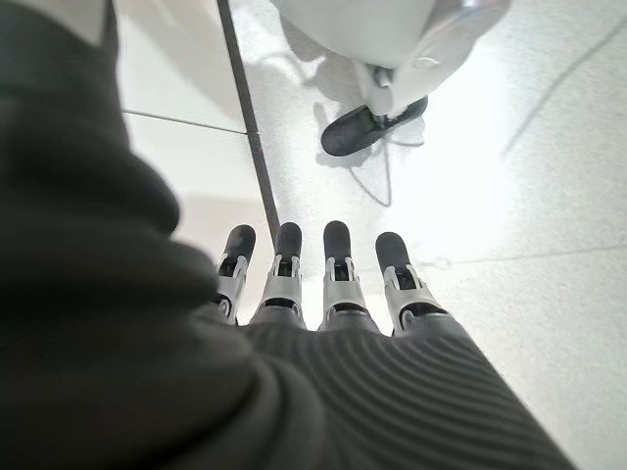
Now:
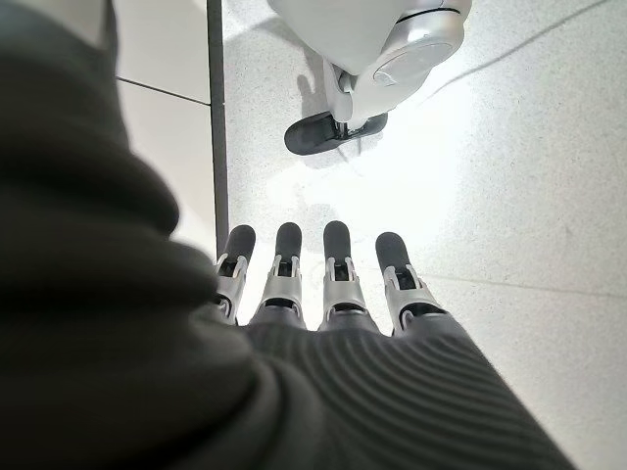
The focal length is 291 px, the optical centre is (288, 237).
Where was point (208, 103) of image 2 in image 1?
[244, 132]
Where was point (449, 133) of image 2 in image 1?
[503, 91]
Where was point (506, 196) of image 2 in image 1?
[594, 140]
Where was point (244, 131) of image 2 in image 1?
[281, 152]
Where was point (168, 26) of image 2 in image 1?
[196, 68]
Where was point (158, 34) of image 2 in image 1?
[189, 75]
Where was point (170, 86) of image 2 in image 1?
[207, 120]
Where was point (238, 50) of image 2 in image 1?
[261, 79]
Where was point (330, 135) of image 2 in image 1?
[370, 127]
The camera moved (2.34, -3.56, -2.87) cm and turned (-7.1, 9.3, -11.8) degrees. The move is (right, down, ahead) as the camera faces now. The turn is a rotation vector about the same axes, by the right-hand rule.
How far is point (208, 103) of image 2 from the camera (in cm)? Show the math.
Match in image 1: (244, 132)
Lens distortion: small
Corrected for the turn = (244, 132) rotated by (7.1, -9.3, 11.8) degrees = (219, 72)
Shift in y = 72 - 103 = -31 px
Pixels from centre = 72 - 237 = -165 px
Depth = (focal length * move down - pixels from centre * move ahead) / shift = (291 * (-3.56) - (-165) * (-2.87)) / (-31) = (-1035.96 - 473.55) / (-31) = -1509.51 / (-31) = 48.7 cm
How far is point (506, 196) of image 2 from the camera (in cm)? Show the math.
Match in image 1: (594, 140)
Lens distortion: too large to triangulate
Estimated depth: about 46.7 cm
